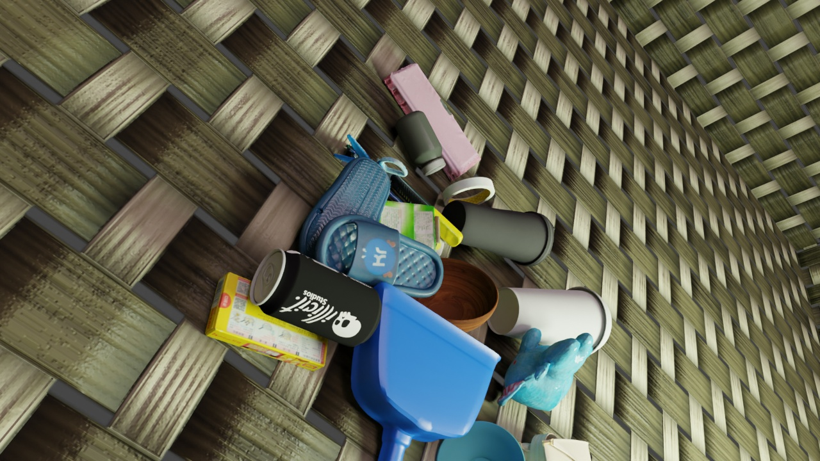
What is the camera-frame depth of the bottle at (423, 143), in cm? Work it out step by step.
Edge pixels: (405, 114), (434, 173)
Real span across the line of sight ~ 11.7 cm
Span in the image = sqrt((434 - 405)**2 + (173 - 114)**2) = 66 px
Focal length ~ 590 px
Distance = focal length * real span / span in the image = 590 * 11.7 / 66 = 104.6 cm
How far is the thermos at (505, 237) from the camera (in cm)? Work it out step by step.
Edge pixels: (442, 213), (554, 230)
Real span across the line of sight ~ 20.9 cm
Span in the image = sqrt((554 - 442)**2 + (230 - 213)**2) = 113 px
Distance = focal length * real span / span in the image = 590 * 20.9 / 113 = 109.1 cm
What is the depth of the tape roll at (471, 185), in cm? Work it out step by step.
Edge pixels: (441, 192), (495, 191)
Real span across the line of sight ~ 9.6 cm
Span in the image = sqrt((495 - 441)**2 + (192 - 191)**2) = 54 px
Distance = focal length * real span / span in the image = 590 * 9.6 / 54 = 104.9 cm
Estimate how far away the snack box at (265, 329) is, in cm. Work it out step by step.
Edge pixels: (211, 304), (328, 341)
Real span across the line of sight ~ 14.9 cm
Span in the image = sqrt((328 - 211)**2 + (341 - 304)**2) = 123 px
Distance = focal length * real span / span in the image = 590 * 14.9 / 123 = 71.5 cm
